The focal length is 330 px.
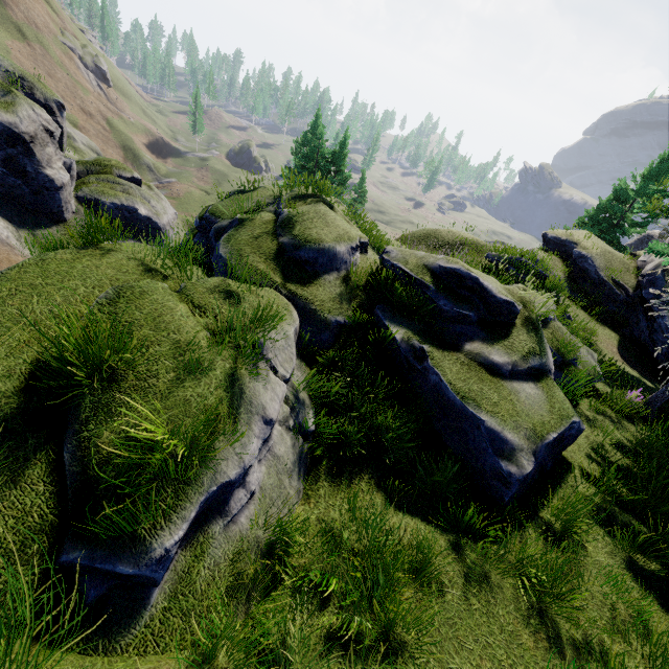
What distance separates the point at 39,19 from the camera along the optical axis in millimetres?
57125

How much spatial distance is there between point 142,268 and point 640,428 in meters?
12.0

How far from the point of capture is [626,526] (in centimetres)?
614

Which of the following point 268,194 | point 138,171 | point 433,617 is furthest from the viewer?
point 138,171

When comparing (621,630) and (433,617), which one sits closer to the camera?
(433,617)

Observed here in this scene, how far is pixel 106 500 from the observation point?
2.96 metres

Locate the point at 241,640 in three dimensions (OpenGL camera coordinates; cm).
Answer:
(-90, -297, -325)

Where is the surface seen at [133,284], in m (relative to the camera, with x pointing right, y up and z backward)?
(-2.89, 0.71, -4.81)

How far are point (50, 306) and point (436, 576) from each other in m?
6.12

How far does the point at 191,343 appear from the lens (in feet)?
14.3

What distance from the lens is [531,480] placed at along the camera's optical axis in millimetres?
6496

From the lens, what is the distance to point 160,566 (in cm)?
304

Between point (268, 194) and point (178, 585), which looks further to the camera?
point (268, 194)

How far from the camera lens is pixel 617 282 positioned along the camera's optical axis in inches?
673

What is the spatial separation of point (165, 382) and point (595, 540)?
6940 mm

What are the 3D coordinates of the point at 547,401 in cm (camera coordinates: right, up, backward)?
(429, -136, -674)

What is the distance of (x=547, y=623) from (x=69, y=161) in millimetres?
21189

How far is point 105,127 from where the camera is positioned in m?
60.2

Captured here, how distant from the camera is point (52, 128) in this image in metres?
13.7

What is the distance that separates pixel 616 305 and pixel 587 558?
16.3m

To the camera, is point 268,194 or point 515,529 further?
point 268,194

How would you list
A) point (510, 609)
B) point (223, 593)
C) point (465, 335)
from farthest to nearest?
point (465, 335) > point (510, 609) > point (223, 593)

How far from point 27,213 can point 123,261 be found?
1272cm
